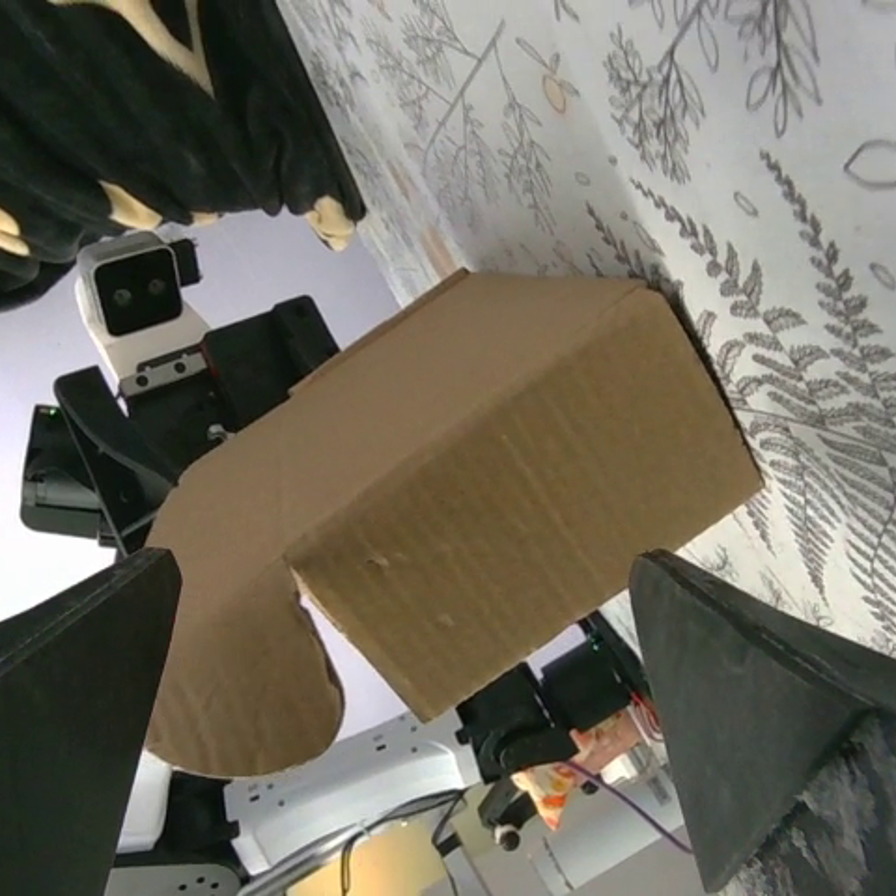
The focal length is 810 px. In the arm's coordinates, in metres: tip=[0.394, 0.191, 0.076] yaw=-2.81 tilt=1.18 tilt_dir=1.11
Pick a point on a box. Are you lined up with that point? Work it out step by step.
Box: pixel (503, 448)
Going straight down, the gripper lands at: (404, 556)
Gap right in the picture ≈ -0.007 m, ignoring height (the point only appears right of the landing spot because of the viewpoint)
Gap up in the picture ≈ -0.014 m, ignoring height (the point only appears above the landing spot because of the viewpoint)
Picture right, in the arm's axes = (cos(yaw), sin(yaw)) = (cos(-2.81), sin(-2.81)) = (-0.946, -0.326)
Picture up, in the arm's axes = (-sin(yaw), cos(yaw)) = (0.326, -0.946)
Move = gap right × picture right + gap up × picture up = -0.007 × (-0.946, -0.326) + (-0.014) × (0.326, -0.946) = (0.002, 0.016) m
Target = tip + move = (0.394, 0.191) + (0.002, 0.016) = (0.396, 0.207) m
Length of the move = √(0.002² + 0.016²) = 0.016 m
Lined up (within 0.02 m)? 0.016 < 0.02, so yes
